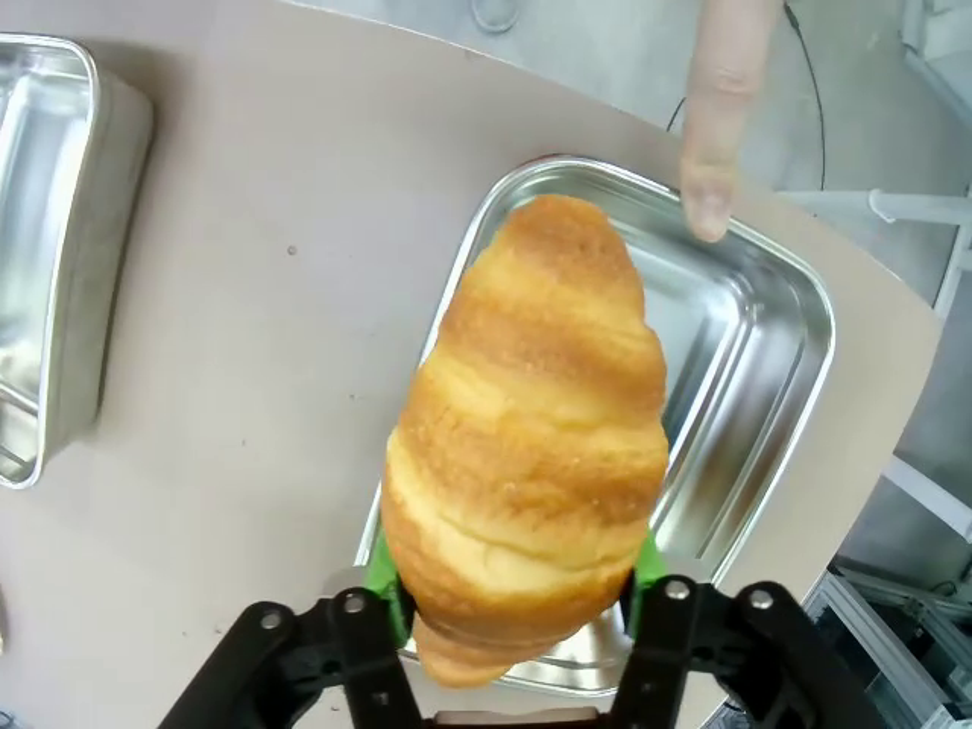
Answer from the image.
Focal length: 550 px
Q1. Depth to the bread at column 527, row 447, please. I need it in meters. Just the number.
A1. 0.095

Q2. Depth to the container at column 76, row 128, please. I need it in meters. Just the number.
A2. 0.182

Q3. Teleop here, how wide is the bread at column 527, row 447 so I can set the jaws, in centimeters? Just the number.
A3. 5.3

